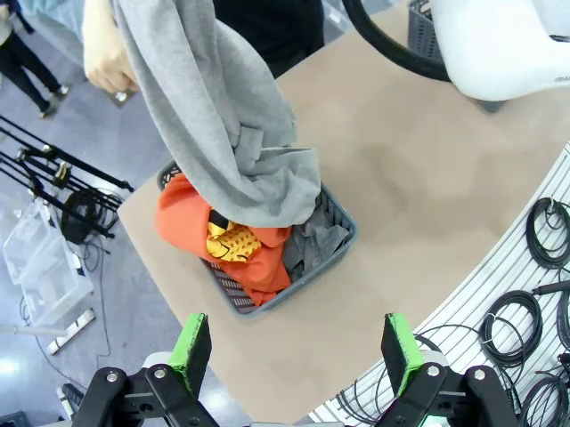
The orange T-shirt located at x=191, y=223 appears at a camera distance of 410 millimetres.
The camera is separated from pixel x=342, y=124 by 656 millimetres.
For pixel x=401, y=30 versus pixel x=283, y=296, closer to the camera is pixel x=283, y=296.
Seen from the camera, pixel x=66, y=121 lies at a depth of 2077 millimetres.
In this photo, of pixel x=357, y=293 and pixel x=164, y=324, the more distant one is pixel x=164, y=324.
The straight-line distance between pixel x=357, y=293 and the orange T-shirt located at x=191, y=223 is 316 millimetres.
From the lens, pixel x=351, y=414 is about 595 millimetres away.
